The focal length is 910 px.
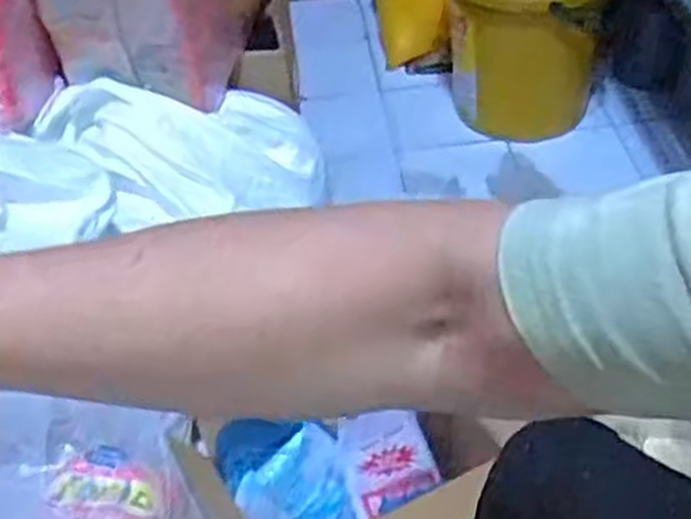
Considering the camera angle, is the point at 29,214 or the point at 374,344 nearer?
the point at 374,344

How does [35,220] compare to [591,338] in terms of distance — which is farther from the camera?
[35,220]

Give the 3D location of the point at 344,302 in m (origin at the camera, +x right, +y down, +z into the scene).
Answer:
(0.000, 0.015, 0.311)

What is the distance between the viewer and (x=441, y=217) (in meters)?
0.32

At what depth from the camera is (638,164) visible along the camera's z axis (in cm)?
161.3

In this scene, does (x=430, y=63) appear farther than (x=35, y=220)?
Yes

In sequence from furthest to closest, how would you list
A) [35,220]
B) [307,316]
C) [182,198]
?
[182,198], [35,220], [307,316]

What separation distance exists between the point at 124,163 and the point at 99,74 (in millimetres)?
128

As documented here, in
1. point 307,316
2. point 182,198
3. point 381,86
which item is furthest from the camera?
point 381,86

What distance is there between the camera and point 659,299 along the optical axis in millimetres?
253

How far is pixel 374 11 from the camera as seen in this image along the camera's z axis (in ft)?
6.48

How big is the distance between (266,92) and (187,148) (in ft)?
0.63

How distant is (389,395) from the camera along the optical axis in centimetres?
33.3

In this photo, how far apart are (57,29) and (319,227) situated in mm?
878

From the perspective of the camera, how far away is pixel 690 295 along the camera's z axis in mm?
247

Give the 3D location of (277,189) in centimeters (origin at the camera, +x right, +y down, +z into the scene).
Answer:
(-8.4, -8.8, 116.8)

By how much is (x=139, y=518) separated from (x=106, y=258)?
1.359 feet

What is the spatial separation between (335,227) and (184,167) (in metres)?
0.82

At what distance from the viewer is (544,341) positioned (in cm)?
28.2

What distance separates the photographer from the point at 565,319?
0.28 meters

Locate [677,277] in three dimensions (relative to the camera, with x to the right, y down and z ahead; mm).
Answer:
(95, 5, 251)

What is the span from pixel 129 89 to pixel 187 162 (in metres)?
0.11

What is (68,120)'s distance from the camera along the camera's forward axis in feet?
3.77
